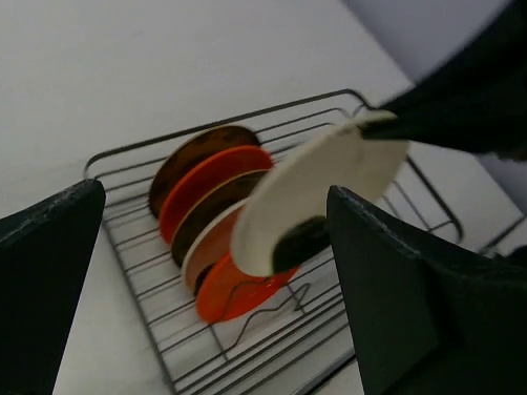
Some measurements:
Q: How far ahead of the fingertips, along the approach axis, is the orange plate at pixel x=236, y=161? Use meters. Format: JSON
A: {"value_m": 0.173}
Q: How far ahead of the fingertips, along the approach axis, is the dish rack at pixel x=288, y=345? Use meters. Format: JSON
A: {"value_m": 0.042}
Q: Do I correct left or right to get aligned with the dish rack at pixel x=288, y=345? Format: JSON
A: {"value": "right"}
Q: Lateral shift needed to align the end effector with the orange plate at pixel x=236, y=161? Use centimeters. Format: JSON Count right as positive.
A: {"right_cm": 1.2}
